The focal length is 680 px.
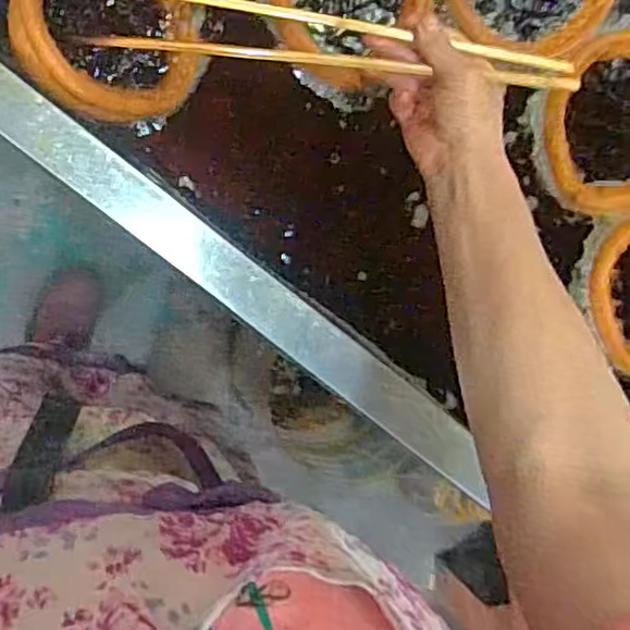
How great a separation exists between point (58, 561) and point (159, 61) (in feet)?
1.431

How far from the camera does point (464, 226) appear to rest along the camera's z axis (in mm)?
476

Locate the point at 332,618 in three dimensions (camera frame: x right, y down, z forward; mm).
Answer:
(3, 109, 279)

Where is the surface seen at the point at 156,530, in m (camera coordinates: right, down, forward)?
(-0.068, 0.088, 0.295)

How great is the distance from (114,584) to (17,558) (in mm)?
42

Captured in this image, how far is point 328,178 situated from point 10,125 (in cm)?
29.5

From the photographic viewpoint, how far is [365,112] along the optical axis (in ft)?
2.032

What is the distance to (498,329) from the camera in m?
0.430

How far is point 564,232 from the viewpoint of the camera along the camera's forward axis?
0.715 m

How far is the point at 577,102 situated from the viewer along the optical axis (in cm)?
69.7

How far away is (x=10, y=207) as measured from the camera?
120.6 centimetres

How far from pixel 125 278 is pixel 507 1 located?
87.5 centimetres

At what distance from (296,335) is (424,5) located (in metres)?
0.324

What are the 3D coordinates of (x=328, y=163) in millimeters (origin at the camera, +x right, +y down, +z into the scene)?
(10, -142, 633)

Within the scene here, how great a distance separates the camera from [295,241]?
634 mm

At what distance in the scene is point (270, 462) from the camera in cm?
136.5

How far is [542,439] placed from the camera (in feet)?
1.288
